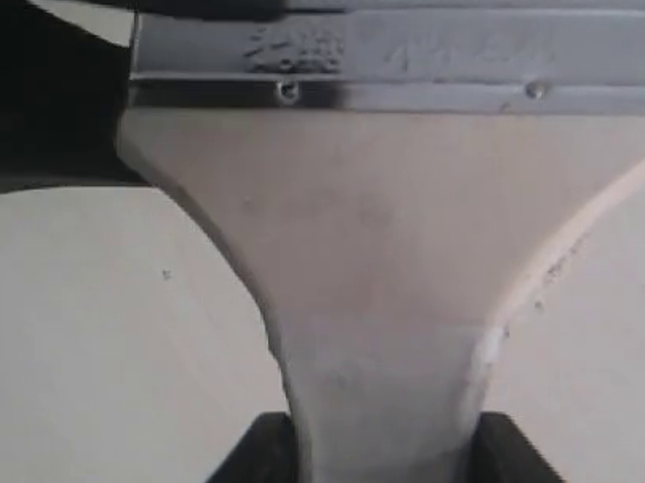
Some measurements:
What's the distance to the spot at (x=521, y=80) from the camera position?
4.0 inches.

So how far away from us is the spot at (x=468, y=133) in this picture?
4.0 inches.

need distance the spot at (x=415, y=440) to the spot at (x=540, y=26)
2.2 inches.

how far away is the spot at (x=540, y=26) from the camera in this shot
4.1 inches.

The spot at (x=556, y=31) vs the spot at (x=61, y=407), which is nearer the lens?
The spot at (x=556, y=31).

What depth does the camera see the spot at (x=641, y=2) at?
4.0 inches.

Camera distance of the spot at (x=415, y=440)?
3.8 inches.

